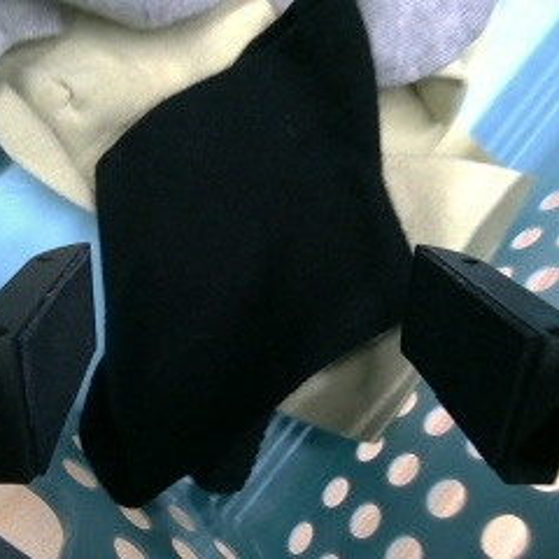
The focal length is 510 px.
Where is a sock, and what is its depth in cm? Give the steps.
Pixel: (255, 250)
Edges: (129, 132), (329, 359)
Apparent size = √((329 − 129)² + (359 − 132)²) = 303 px
Actual size ≈ 7.7 cm
Depth = focal length × actual size / apparent size = 510 × 7.7 / 303 = 13.0 cm
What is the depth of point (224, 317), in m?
0.122
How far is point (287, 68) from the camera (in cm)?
13.3
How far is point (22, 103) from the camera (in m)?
0.130
